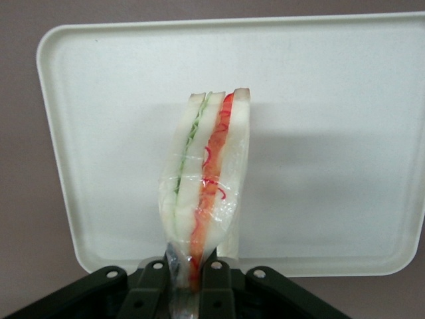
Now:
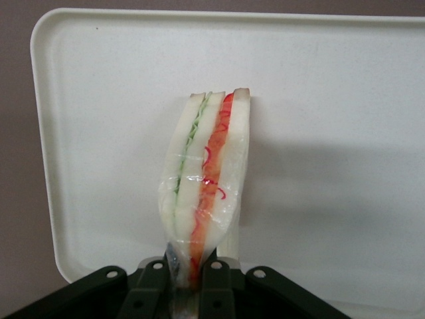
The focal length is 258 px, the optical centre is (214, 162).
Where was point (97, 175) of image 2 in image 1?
[108, 173]
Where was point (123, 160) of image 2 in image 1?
[130, 156]
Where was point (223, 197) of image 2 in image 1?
moved
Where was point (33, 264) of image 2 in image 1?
[53, 262]
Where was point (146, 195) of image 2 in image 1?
[154, 185]
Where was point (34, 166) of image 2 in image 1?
[47, 171]
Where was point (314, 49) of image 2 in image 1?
[288, 45]
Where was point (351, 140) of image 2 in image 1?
[325, 119]
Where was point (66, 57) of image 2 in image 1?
[69, 68]
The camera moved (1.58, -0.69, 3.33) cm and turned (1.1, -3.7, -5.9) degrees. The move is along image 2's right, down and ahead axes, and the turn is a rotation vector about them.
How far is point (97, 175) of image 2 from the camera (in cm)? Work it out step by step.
In image 1: (108, 173)
Lens distortion: small
Corrected for the turn = (108, 173) rotated by (-1.1, 3.7, 5.9) degrees = (126, 168)
Parallax in x = 126 - 97 = 29 px
Pixels from centre = 126 - 214 = -88 px
Depth = (focal length * move right - pixels from centre * move ahead) / parallax = (258 * 1.58 - (-88) * 3.33) / 29 = (407.64 - (-293.04)) / 29 = 700.68 / 29 = 24.2 cm
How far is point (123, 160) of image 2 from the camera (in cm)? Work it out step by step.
In image 1: (130, 156)
Lens distortion: small
Corrected for the turn = (130, 156) rotated by (-1.1, 3.7, 5.9) degrees = (149, 153)
Parallax in x = 149 - 123 = 26 px
Pixels from centre = 149 - 214 = -65 px
Depth = (focal length * move right - pixels from centre * move ahead) / parallax = (258 * 1.58 - (-65) * 3.33) / 26 = (407.64 - (-216.45)) / 26 = 624.09 / 26 = 24.0 cm
